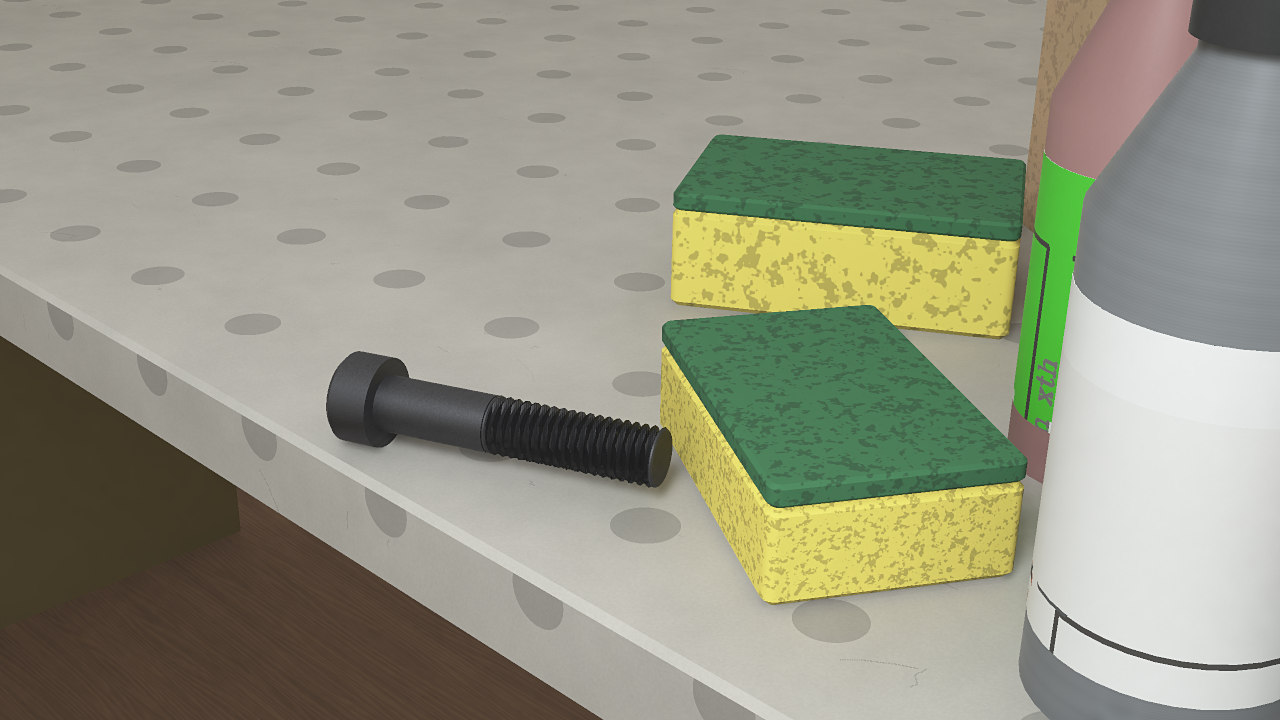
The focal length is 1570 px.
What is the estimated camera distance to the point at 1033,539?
1.275 feet

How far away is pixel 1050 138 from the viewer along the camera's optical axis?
15.43 inches

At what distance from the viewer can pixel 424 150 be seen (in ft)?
2.234

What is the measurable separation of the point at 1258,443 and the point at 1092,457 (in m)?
0.031

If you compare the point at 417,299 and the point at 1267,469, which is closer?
the point at 1267,469

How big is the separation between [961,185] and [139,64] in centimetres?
47.7

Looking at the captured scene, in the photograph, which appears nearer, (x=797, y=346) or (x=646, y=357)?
(x=797, y=346)

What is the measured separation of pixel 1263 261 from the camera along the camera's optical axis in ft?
0.871

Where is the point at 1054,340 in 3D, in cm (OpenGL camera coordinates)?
(10.6, 0.5, -40.0)

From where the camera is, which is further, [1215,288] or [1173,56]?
[1173,56]

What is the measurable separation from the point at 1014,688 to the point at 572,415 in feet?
0.436

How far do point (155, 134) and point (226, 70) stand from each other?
0.385 ft

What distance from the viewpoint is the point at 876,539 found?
14.04 inches

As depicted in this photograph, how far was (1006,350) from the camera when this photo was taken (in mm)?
495

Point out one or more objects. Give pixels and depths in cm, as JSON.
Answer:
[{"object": "bolt", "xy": [488, 423], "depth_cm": 40.7}]

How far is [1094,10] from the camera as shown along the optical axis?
537mm

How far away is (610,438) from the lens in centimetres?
39.7

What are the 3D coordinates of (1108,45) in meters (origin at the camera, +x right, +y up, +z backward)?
(0.112, 0.075, -0.375)
